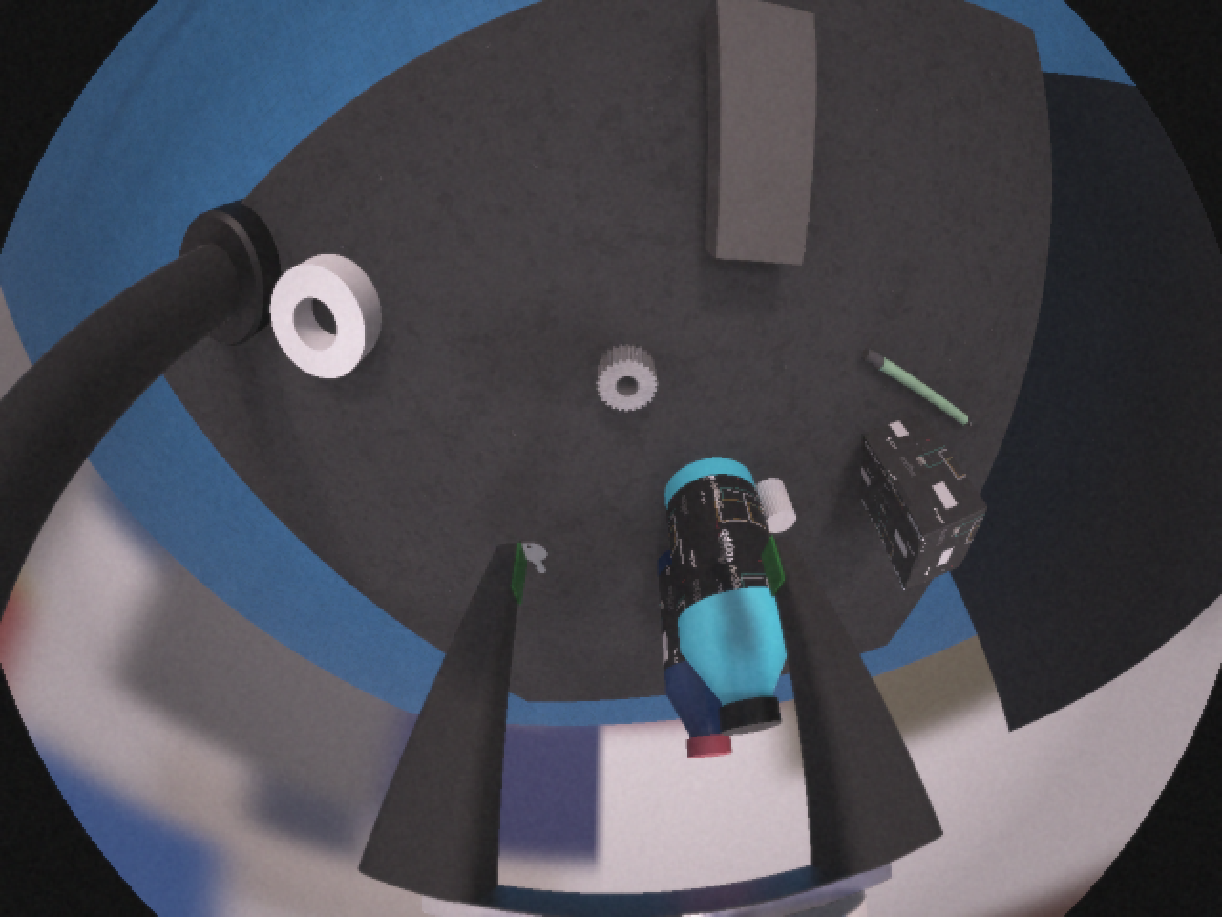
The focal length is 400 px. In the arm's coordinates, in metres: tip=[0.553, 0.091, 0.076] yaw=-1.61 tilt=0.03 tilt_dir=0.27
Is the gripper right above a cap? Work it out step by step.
Cap: pixel (776, 505)
Spot straight below the gripper: (634, 369)
Gap right in the image ≈ 0.094 m
Gap up in the image ≈ -0.083 m
Image right, in the arm's axes = (cos(yaw), sin(yaw)) = (cos(-1.61), sin(-1.61)) = (-0.039, -0.999)
Image up, in the arm's axes = (-sin(yaw), cos(yaw)) = (0.999, -0.039)
Move = gap right × image right + gap up × image up = 0.094 × (-0.039, -0.999) + (-0.083) × (0.999, -0.039) = (-0.087, -0.091) m
Target = tip + move = (0.553, 0.091) + (-0.087, -0.091) = (0.466, 0.000) m
Length of the move = √((-0.087)² + (-0.091)²) = 0.126 m
Lined up (within 0.02 m)? 0.126 ≥ 0.02, so no
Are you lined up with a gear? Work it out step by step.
Gear: pixel (627, 386)
Spot straight below the gripper: (634, 369)
Gap right in the image ≈ -0.004 m
Gap up in the image ≈ -0.005 m
Image right, in the arm's axes = (cos(yaw), sin(yaw)) = (cos(-1.61), sin(-1.61)) = (-0.039, -0.999)
Image up, in the arm's axes = (-sin(yaw), cos(yaw)) = (0.999, -0.039)
Move = gap right × image right + gap up × image up = -0.004 × (-0.039, -0.999) + (-0.005) × (0.999, -0.039) = (-0.005, 0.004) m
Target = tip + move = (0.553, 0.091) + (-0.005, 0.004) = (0.548, 0.095) m
Length of the move = √((-0.005)² + 0.004²) = 0.006 m
Lined up (within 0.02 m)? 0.006 < 0.02, so yes
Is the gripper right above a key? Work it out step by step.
Key: pixel (535, 553)
Spot straight below the gripper: (634, 369)
Gap right in the image ≈ -0.078 m
Gap up in the image ≈ -0.163 m
Image right, in the arm's axes = (cos(yaw), sin(yaw)) = (cos(-1.61), sin(-1.61)) = (-0.039, -0.999)
Image up, in the arm's axes = (-sin(yaw), cos(yaw)) = (0.999, -0.039)
Move = gap right × image right + gap up × image up = -0.078 × (-0.039, -0.999) + (-0.163) × (0.999, -0.039) = (-0.160, 0.084) m
Target = tip + move = (0.553, 0.091) + (-0.160, 0.084) = (0.393, 0.175) m
Length of the move = √((-0.160)² + 0.084²) = 0.181 m
Lined up (within 0.02 m)? 0.181 ≥ 0.02, so no
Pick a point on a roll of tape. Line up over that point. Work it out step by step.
Roll of tape: pixel (346, 304)
Spot straight below the gripper: (634, 369)
Gap right in the image ≈ -0.142 m
Gap up in the image ≈ 0.058 m
Image right, in the arm's axes = (cos(yaw), sin(yaw)) = (cos(-1.61), sin(-1.61)) = (-0.039, -0.999)
Image up, in the arm's axes = (-sin(yaw), cos(yaw)) = (0.999, -0.039)
Move = gap right × image right + gap up × image up = -0.142 × (-0.039, -0.999) + 0.058 × (0.999, -0.039) = (0.063, 0.140) m
Target = tip + move = (0.553, 0.091) + (0.063, 0.140) = (0.616, 0.231) m
Length of the move = √(0.063² + 0.140²) = 0.154 m
Lined up before moving (within 0.02 m)? 0.154 ≥ 0.02, so no
